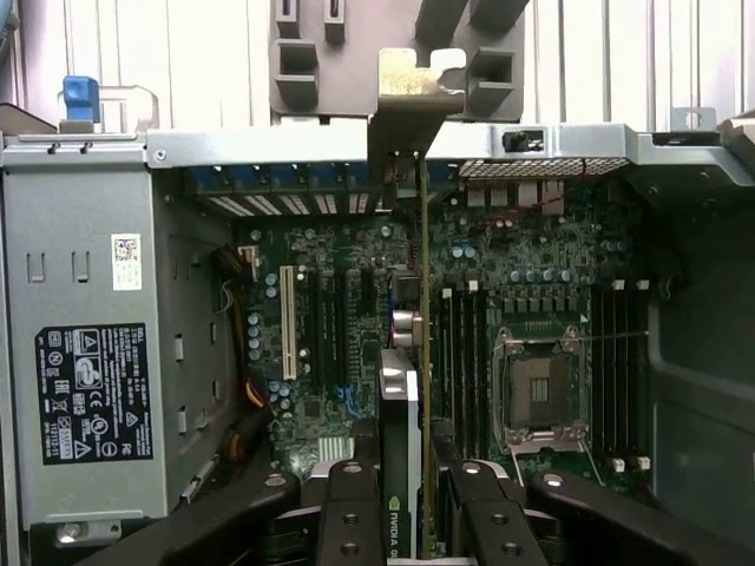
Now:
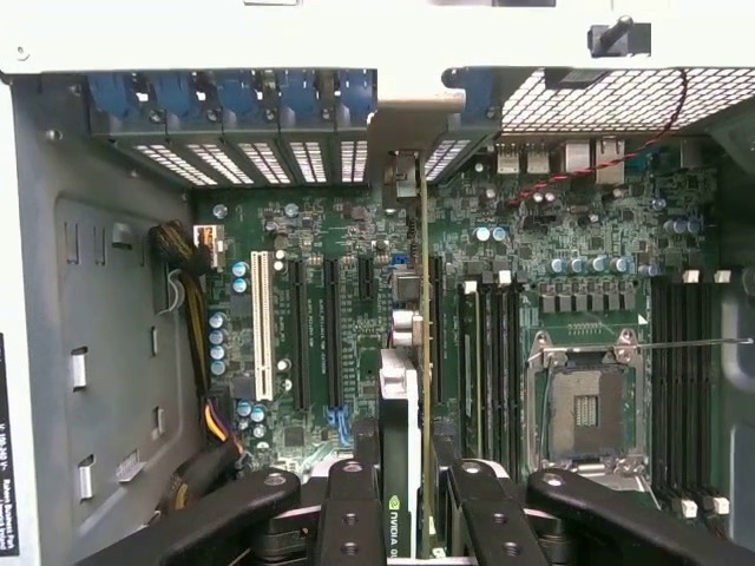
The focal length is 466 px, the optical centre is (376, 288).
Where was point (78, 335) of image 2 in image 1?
[177, 326]
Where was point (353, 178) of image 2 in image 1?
[357, 211]
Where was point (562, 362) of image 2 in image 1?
[519, 351]
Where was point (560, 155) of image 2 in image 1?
[515, 191]
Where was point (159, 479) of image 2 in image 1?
[218, 431]
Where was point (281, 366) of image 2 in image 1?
[302, 353]
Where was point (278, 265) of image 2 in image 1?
[300, 276]
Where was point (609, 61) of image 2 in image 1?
[517, 154]
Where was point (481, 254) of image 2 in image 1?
[457, 267]
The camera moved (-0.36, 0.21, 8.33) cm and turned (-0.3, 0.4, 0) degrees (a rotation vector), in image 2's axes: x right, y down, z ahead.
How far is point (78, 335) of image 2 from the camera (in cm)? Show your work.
Match in image 1: (177, 326)
Lens distortion: small
With the camera's turn undone = (177, 326) rotated by (0.3, -0.4, 0) degrees = (173, 324)
Parallax in x = 173 − 78 = 95 px
Pixels from centre = 173 − 376 = -203 px
Depth = (focal length × move right − pixels from centre × move ahead) ÷ parallax = (466 × (-0.36) − (-203) × 8.33) ÷ 95 = (-167.76 − (-1690.99)) ÷ 95 = 1523.23 ÷ 95 = 16.0 cm
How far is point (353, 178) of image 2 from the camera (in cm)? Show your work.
Match in image 1: (357, 211)
Lens distortion: small
With the camera's turn undone = (357, 211) rotated by (0.3, -0.4, 0) degrees = (354, 208)
Parallax in y = 208 − 178 = 30 px
Pixels from centre = 208 − 288 = -80 px
Depth = (focal length × move down − pixels from centre × move ahead) ÷ parallax = (466 × 0.21 − (-80) × 8.33) ÷ 30 = (97.86 − (-666.4)) ÷ 30 = 764.26 ÷ 30 = 25.5 cm
